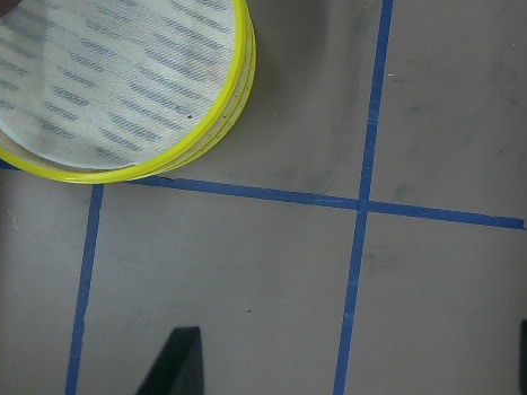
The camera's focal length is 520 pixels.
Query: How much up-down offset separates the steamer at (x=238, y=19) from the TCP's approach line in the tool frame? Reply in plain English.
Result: I'd say 125mm up.
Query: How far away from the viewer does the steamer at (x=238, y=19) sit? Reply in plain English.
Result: Maybe 361mm.
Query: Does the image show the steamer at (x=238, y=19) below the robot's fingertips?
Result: No.
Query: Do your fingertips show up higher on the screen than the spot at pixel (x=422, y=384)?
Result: Yes.
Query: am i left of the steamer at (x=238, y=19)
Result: No
